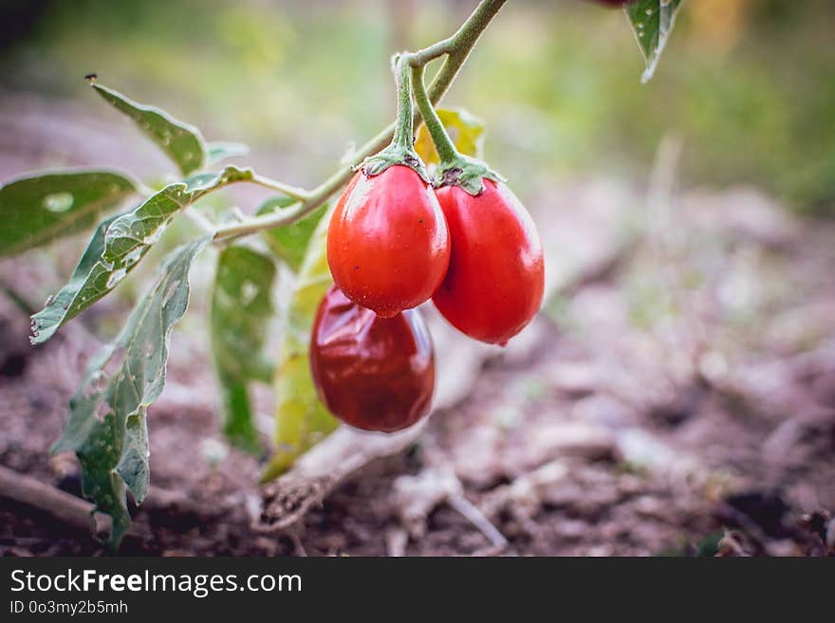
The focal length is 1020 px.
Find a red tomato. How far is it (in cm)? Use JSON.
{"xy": [490, 263], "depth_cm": 35.3}
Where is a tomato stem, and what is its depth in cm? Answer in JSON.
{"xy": [433, 119], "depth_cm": 36.8}
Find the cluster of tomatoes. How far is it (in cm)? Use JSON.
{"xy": [409, 272], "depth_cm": 33.6}
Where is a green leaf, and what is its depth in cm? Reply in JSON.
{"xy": [126, 397], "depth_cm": 39.9}
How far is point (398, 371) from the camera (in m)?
0.421
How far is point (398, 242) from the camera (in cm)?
33.4
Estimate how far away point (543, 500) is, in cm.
53.7
